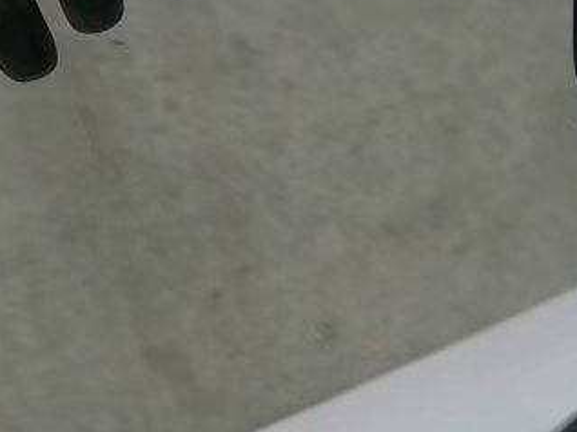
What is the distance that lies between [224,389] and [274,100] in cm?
31.4

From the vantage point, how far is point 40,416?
66.7cm

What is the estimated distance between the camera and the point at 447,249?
86.7cm

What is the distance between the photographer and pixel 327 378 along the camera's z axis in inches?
31.14

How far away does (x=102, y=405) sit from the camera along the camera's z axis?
69.1cm

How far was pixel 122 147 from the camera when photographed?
0.715 meters

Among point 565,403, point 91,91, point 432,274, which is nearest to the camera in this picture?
point 565,403

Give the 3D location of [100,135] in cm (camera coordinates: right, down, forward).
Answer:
(-18.4, -7.9, 70.6)

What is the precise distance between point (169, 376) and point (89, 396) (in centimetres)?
8.0

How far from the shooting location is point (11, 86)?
2.216 ft

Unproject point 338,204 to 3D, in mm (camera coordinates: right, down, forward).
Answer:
(57, -13, 810)

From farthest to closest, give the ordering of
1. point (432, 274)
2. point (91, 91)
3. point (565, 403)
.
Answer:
point (432, 274)
point (91, 91)
point (565, 403)

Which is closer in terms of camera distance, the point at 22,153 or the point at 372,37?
the point at 22,153

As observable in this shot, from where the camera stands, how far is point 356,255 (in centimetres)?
81.5

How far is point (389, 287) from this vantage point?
32.72 inches

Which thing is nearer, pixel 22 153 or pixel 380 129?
pixel 22 153

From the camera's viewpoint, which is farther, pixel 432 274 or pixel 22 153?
pixel 432 274

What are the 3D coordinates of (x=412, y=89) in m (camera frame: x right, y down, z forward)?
(0.150, -0.151, 0.860)

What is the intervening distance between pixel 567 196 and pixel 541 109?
0.123 metres

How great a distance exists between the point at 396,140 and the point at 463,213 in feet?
0.422

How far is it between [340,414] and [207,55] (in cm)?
39.7

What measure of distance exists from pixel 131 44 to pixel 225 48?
0.328ft

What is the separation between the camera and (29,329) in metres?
0.668
